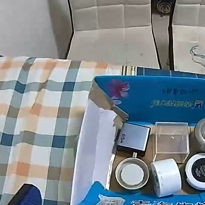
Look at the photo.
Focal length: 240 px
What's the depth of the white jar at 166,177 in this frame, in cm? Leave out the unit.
37.7
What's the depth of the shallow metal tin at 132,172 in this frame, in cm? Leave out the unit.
42.5
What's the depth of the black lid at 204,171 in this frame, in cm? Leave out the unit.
40.2
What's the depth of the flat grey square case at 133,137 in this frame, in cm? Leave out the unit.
45.9
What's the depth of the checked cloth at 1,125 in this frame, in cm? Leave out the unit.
54.2
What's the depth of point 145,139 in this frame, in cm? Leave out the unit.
45.4
